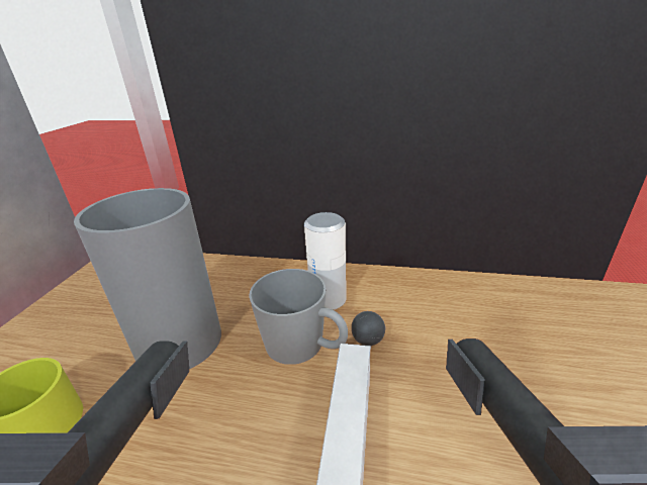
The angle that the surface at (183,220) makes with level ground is 90°.
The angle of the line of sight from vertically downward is 60°.
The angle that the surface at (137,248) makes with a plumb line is 0°.
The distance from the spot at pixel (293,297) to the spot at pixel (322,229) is 10.2 centimetres.
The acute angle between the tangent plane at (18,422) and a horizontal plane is 90°.
